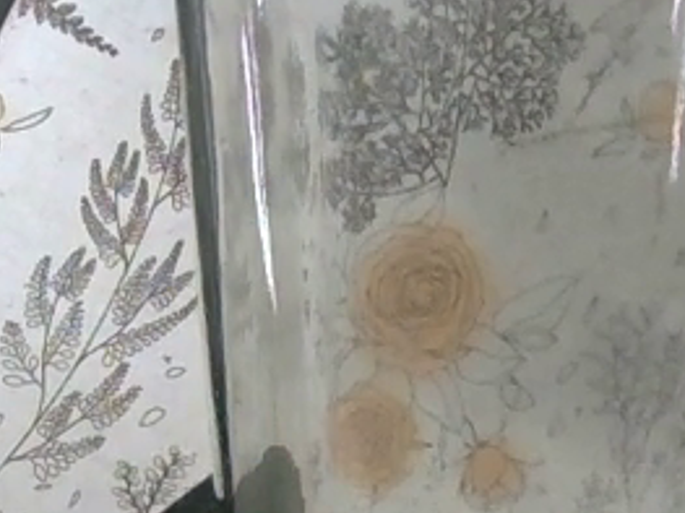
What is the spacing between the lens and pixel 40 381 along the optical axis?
0.920ft

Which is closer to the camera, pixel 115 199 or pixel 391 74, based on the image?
pixel 391 74

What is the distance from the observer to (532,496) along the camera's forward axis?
105 millimetres

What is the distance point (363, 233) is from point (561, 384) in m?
0.02

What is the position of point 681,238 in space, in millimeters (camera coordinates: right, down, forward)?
(32, -2, 102)

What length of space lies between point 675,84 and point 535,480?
3.9 centimetres

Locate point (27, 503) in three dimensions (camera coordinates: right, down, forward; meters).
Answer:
(-0.077, 0.062, 0.289)

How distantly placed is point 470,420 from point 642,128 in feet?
0.10

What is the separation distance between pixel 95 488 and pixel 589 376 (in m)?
0.21

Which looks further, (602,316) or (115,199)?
(115,199)

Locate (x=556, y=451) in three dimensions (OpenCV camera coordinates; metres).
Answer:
(0.020, 0.019, 0.105)

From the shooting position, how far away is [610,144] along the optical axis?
0.10 metres

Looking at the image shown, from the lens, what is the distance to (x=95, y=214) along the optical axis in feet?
0.89

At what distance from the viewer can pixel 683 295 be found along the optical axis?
0.10 metres

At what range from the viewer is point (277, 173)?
4.03 inches

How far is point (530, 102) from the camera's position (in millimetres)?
98

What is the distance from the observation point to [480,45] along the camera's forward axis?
0.10m

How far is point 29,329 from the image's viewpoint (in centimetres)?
27.7
